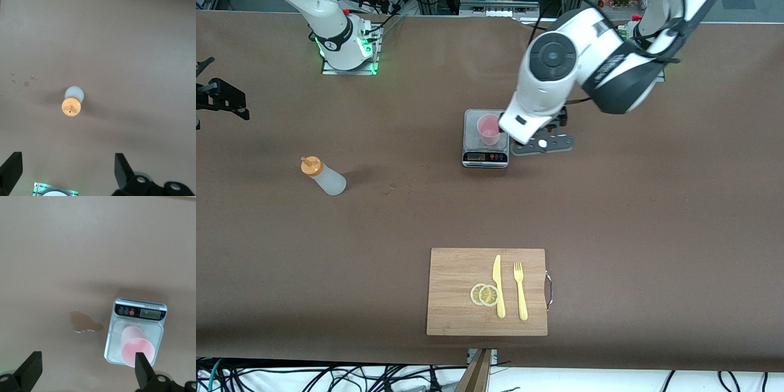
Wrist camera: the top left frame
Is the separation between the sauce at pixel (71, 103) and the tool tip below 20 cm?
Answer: Nope
